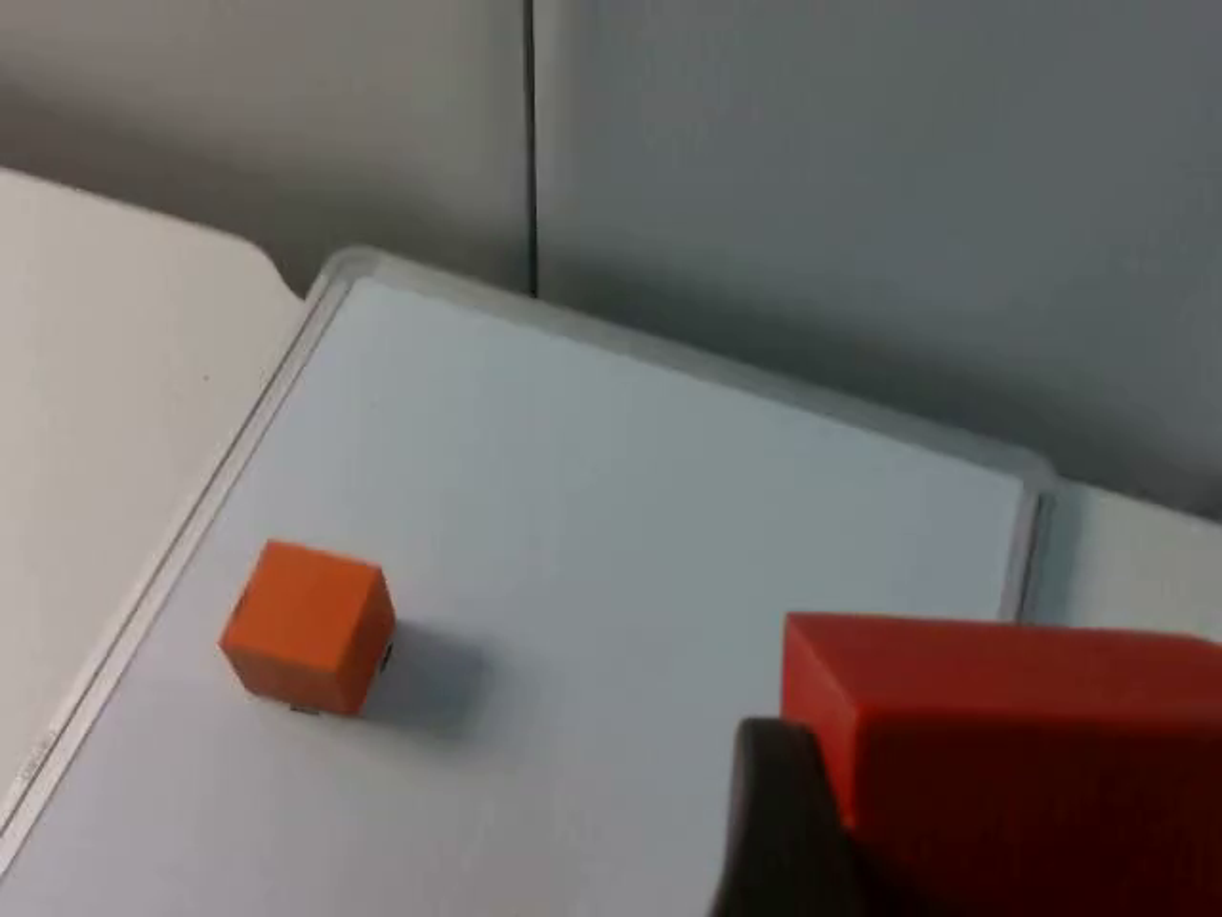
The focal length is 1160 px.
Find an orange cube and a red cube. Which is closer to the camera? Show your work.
Orange cube: at (306, 625), depth ≈ 47.2 cm
Red cube: at (1014, 757), depth ≈ 9.6 cm
Depths: 9.6 < 47.2
Answer: red cube
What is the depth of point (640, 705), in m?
0.519
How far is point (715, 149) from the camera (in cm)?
52.8
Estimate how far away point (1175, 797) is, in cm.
9.7
